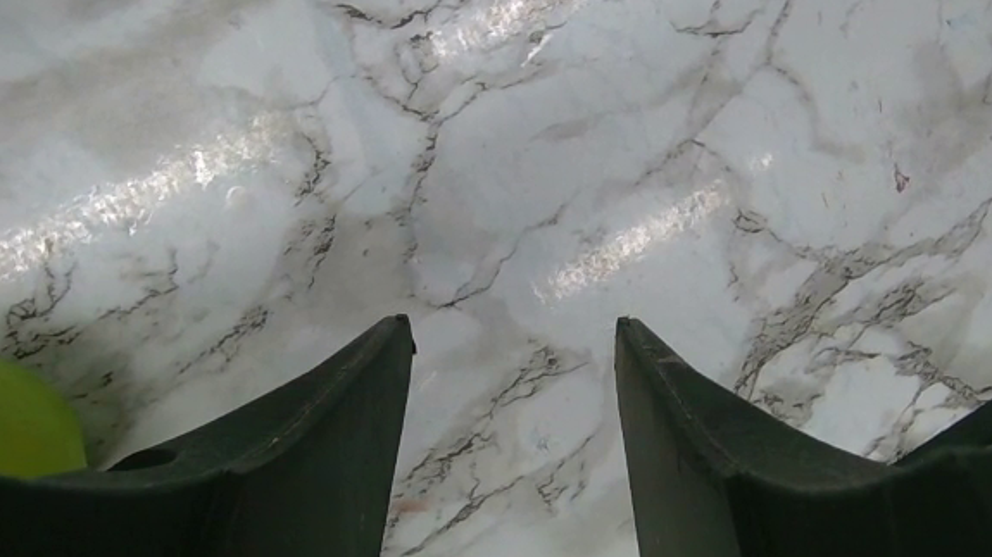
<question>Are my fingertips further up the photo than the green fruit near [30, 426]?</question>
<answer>yes</answer>
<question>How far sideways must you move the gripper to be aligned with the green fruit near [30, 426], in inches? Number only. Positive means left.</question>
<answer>4.6</answer>
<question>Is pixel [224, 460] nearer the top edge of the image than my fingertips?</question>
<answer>no</answer>
